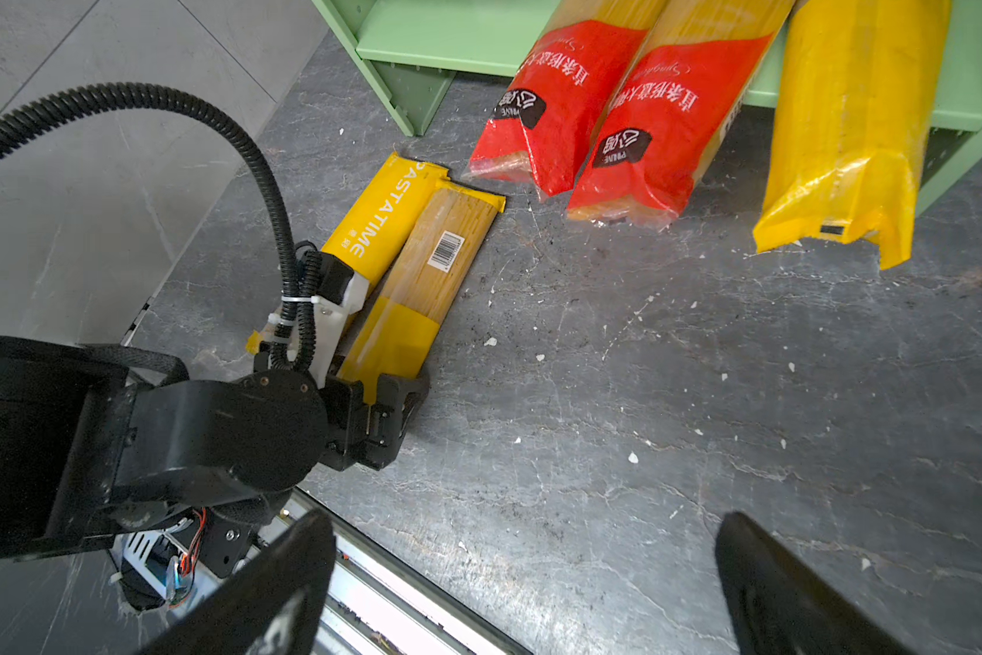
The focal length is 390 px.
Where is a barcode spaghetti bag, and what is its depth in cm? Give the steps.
Pixel: (674, 106)
Endpoints: (641, 58), (737, 108)
Size in the image = sqrt((737 - 641)^2 + (108 - 58)^2) = 108 px
True size: about 6.6 cm
Distance from the camera = focal length * true size / size in the image = 390 * 6.6 / 108 = 23.8 cm
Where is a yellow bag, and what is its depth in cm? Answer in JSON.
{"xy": [869, 29], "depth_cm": 21.1}
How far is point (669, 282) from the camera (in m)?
0.36
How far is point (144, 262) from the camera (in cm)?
56.2
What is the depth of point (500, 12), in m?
0.34
